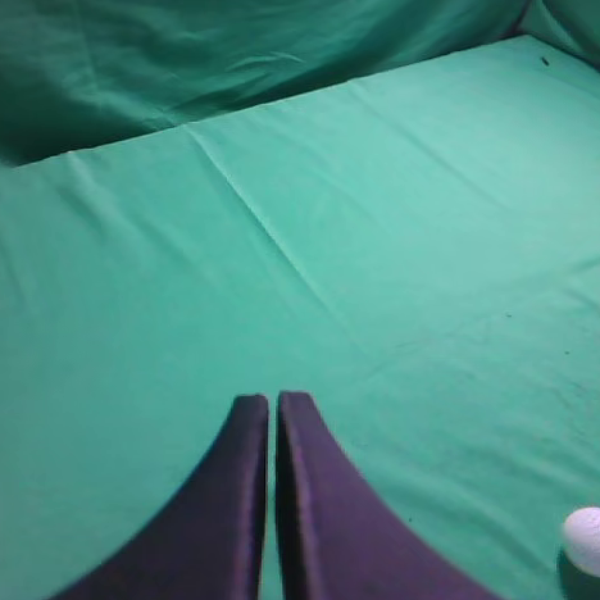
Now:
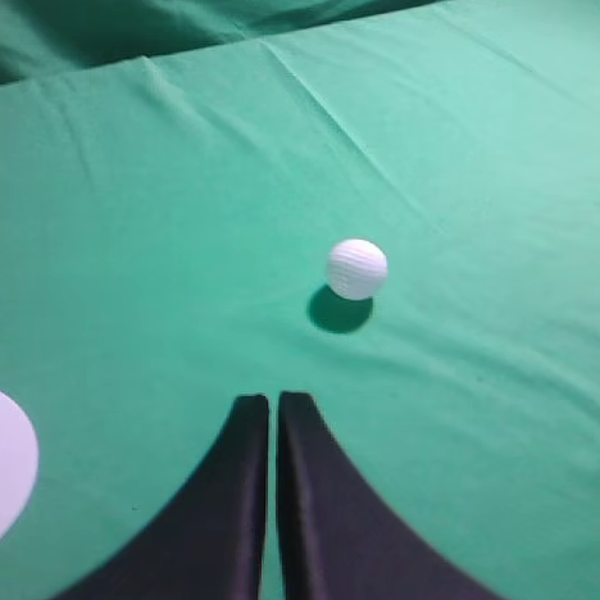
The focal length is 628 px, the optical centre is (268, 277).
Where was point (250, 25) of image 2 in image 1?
[175, 108]
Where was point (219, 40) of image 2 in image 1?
[146, 127]
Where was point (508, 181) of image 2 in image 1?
[428, 291]
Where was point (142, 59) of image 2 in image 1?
[69, 154]
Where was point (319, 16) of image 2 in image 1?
[240, 95]
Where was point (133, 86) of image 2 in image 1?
[60, 188]
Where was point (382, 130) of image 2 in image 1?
[310, 234]
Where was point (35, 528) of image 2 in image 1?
out of view
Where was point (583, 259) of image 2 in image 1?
[497, 377]
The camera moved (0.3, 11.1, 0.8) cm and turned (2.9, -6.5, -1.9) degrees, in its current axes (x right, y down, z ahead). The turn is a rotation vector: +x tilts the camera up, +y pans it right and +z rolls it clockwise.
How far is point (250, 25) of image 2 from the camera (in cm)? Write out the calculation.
Same point in image 1: (175, 108)
Lens distortion: small
Corrected for the turn = (175, 108) rotated by (-2.9, 6.5, 1.9) degrees = (253, 141)
Disparity in y = 141 - 25 = 116 px
Pixels from centre = 141 - 277 = -136 px
Depth = (focal length × move down - pixels from centre × move ahead) / disparity = (628 × 11.1 - (-136) × 0.8) / 116 = (6970.8 - (-108.8)) / 116 = 7079.6 / 116 = 61.0 cm
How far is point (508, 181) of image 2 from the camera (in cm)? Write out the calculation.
Same point in image 1: (428, 291)
Lens distortion: small
Corrected for the turn = (428, 291) rotated by (-2.9, 6.5, 1.9) degrees = (506, 331)
Disparity in y = 331 - 181 = 150 px
Pixels from centre = 331 - 277 = 54 px
Depth = (focal length × move down - pixels from centre × move ahead) / disparity = (628 × 11.1 - 54 × 0.8) / 150 = (6970.8 - 43.2) / 150 = 6927.6 / 150 = 46.2 cm
